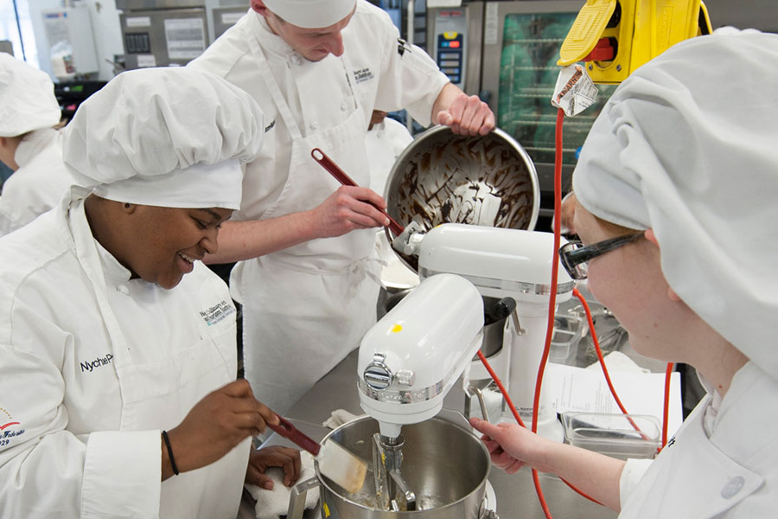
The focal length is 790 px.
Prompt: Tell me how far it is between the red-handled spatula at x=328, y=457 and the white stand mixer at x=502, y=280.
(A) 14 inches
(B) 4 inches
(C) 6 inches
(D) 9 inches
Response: A

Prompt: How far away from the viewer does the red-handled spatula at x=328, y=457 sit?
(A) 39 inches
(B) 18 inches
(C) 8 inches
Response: A

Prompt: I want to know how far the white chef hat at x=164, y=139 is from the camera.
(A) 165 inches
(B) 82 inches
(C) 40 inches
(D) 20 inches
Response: C

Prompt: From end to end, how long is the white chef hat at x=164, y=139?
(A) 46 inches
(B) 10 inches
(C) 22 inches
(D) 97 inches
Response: B

